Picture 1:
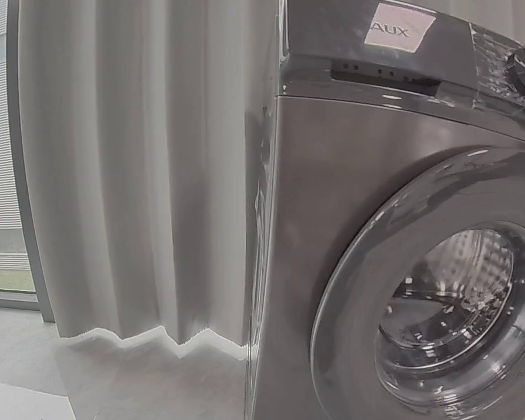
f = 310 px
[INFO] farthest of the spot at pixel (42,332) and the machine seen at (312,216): the spot at pixel (42,332)
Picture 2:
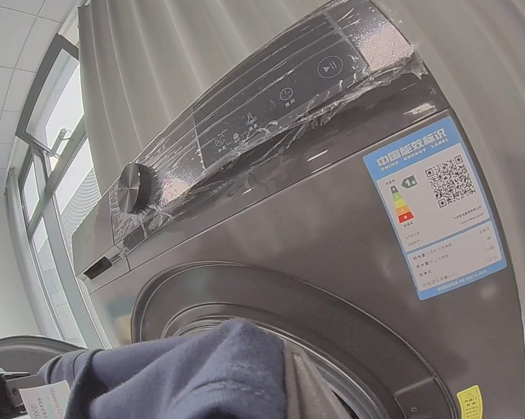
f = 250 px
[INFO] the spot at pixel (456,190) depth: 13 cm
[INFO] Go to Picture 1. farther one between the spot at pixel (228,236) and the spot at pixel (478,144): the spot at pixel (228,236)
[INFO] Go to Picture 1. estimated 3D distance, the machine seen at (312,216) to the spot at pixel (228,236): 56 cm
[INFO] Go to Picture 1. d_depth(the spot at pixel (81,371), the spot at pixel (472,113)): 44 cm
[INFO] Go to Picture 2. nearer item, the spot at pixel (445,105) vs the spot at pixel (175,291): the spot at pixel (445,105)
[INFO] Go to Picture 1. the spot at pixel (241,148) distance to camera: 80 cm
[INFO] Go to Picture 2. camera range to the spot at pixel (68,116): 166 cm
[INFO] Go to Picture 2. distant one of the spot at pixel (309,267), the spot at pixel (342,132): the spot at pixel (309,267)
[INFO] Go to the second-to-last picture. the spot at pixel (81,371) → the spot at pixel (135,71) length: 91 cm
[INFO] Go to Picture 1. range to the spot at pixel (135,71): 78 cm
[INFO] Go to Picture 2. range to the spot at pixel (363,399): 18 cm
